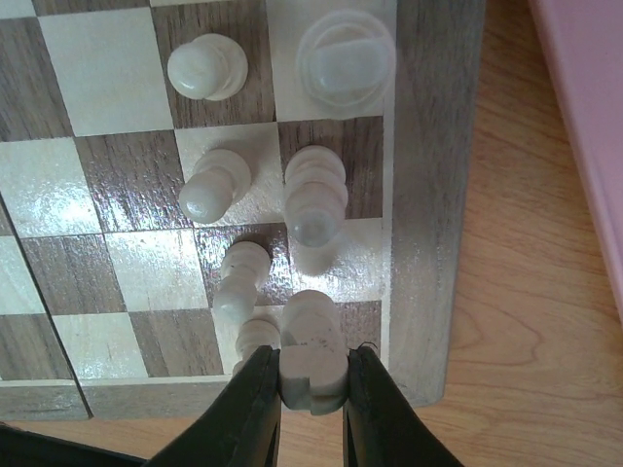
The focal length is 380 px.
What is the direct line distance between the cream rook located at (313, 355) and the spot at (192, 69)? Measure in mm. Best guess: 65 mm.
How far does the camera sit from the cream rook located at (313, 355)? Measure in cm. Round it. 8 cm.
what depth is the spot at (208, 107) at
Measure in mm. Close to 106 mm.
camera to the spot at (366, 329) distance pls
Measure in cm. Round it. Depth: 14 cm.
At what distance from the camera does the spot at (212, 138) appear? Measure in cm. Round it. The depth is 11 cm.
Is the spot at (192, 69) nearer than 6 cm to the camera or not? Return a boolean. false
